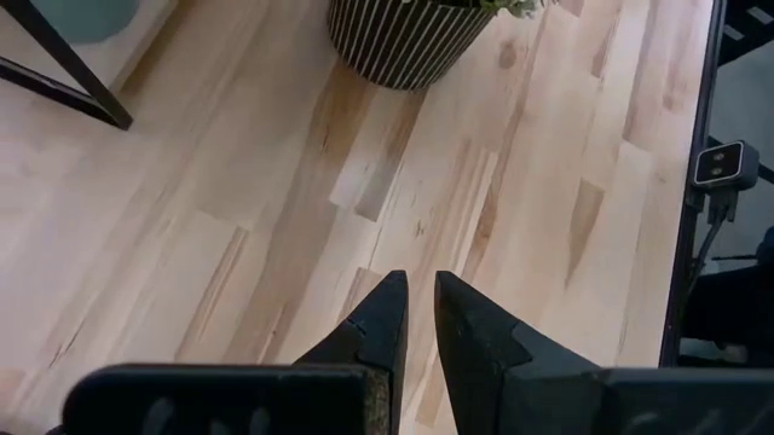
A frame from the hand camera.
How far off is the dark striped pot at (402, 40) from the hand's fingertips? 24.0cm
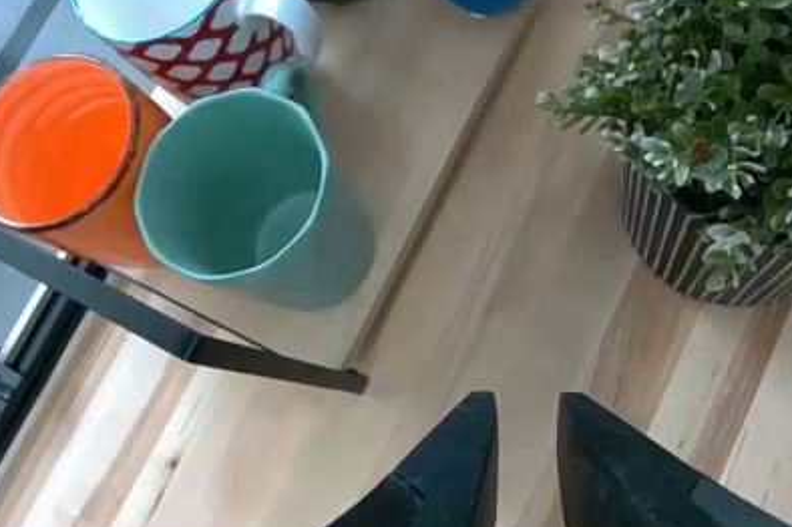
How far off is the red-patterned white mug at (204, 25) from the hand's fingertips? 27.1cm
